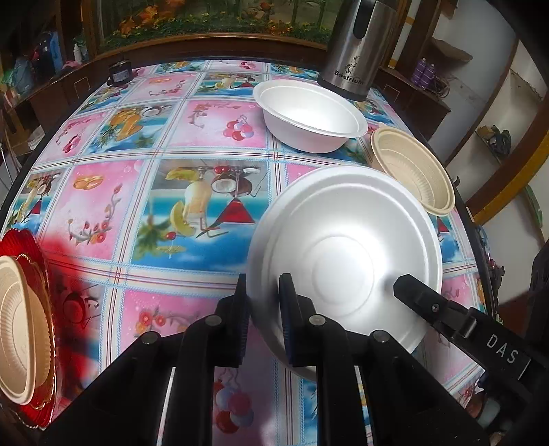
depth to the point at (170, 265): 16.3 centimeters.
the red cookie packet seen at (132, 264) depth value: Not in the image.
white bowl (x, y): (346, 247)
